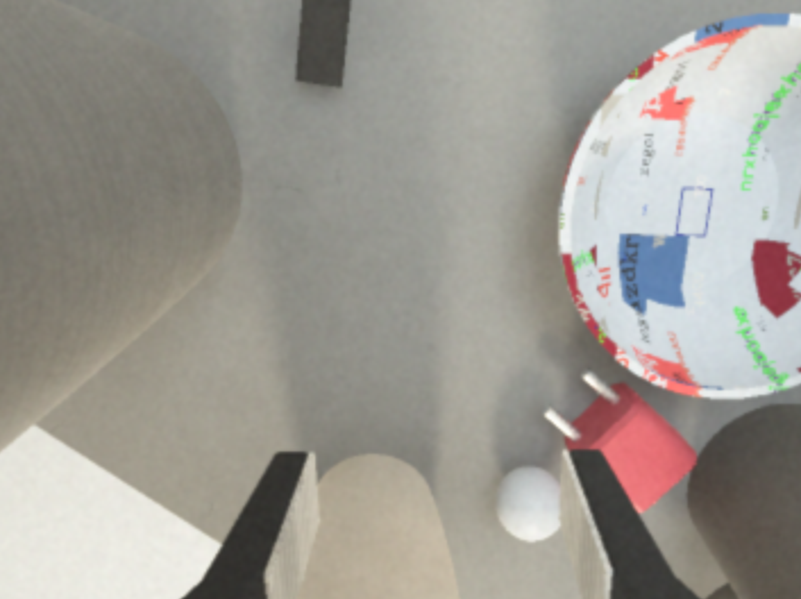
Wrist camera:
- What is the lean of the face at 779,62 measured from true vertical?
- 30 deg
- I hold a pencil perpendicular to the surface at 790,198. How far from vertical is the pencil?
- 42 deg
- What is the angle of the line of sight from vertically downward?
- 17 deg
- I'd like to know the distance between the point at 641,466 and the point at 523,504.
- 43 mm
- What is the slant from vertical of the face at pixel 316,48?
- 90 deg
